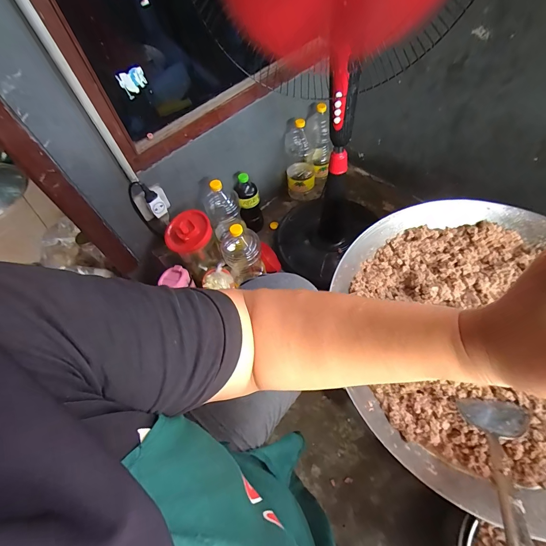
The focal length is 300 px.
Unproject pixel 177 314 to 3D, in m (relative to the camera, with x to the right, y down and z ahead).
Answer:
(-0.069, 0.030, 0.221)

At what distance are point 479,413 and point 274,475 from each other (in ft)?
1.195

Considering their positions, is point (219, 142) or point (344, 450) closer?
point (344, 450)

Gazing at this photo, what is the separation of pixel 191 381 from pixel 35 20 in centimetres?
54.5

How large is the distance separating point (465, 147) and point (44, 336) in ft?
3.599

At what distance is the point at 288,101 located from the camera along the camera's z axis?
932 millimetres

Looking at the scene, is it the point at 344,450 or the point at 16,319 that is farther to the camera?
the point at 344,450

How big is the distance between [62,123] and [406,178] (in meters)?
1.024

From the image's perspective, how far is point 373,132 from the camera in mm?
1082

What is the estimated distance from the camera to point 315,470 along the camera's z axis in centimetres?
72.0

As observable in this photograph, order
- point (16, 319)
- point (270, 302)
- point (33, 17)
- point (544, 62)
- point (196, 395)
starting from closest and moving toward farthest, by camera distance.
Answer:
point (16, 319), point (196, 395), point (270, 302), point (33, 17), point (544, 62)

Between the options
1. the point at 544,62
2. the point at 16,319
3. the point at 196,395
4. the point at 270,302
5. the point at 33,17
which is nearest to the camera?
the point at 16,319

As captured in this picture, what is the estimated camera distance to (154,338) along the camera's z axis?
0.629 ft

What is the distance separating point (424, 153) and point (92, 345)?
3.670 feet

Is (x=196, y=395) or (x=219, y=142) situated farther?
(x=219, y=142)

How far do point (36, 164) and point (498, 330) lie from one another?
0.727 meters

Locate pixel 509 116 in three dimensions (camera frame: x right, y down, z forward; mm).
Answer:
(610, -404, 759)

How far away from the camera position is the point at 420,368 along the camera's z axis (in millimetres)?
212

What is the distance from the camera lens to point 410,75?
865 mm

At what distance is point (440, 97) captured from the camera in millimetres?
859

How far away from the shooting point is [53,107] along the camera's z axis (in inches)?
20.38

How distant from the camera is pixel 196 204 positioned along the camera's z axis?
86.5 centimetres

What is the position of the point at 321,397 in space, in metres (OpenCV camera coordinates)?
(0.126, 0.324, 0.796)
